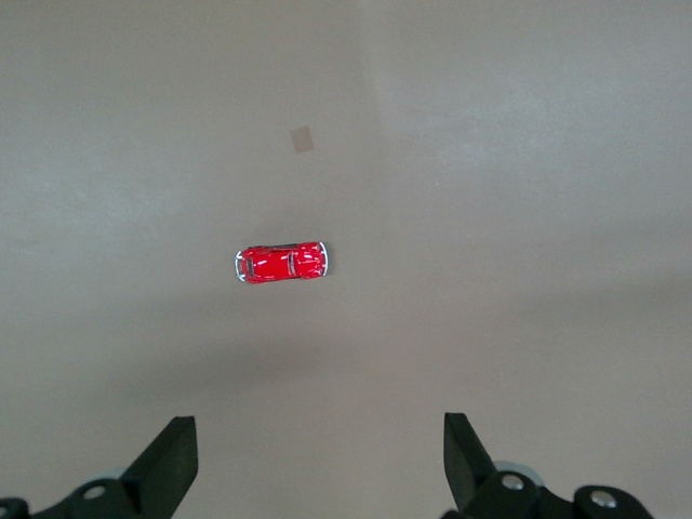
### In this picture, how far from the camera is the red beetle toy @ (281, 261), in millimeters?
521 mm

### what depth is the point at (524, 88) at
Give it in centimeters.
50.9 cm

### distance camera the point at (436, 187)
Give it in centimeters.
52.9 cm

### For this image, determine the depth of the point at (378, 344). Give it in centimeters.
56.0 cm

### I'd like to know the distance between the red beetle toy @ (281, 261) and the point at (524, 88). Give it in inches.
14.4 in

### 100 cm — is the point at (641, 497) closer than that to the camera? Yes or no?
yes

